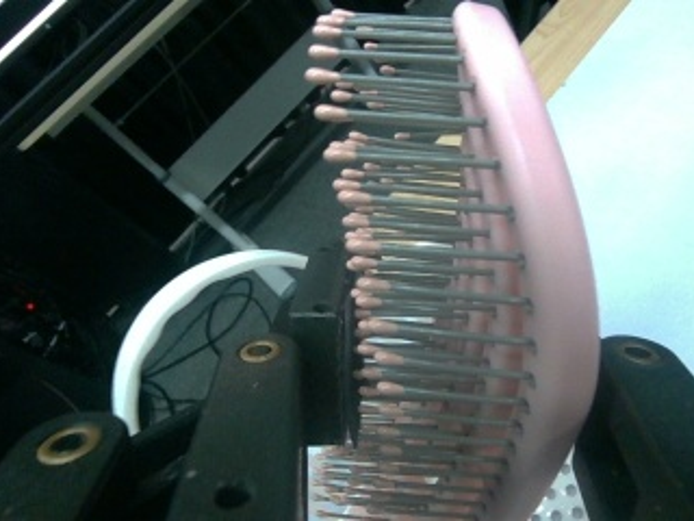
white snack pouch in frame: No
